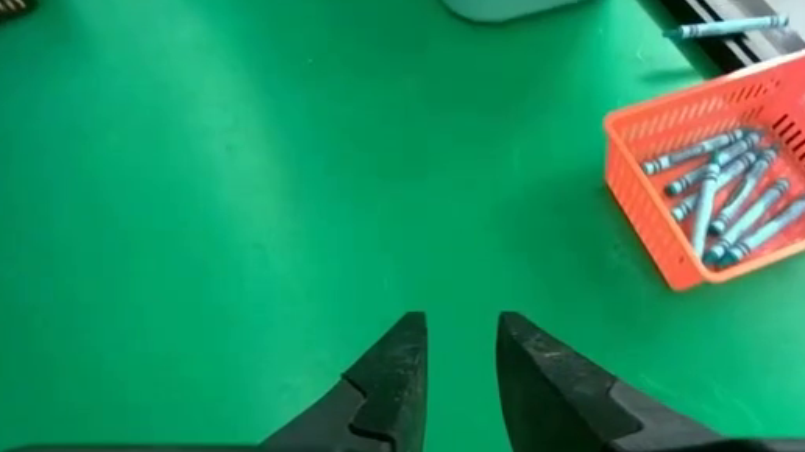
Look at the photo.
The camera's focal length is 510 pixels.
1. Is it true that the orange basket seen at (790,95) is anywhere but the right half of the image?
no
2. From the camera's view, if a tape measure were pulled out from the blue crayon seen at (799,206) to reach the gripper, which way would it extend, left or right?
left
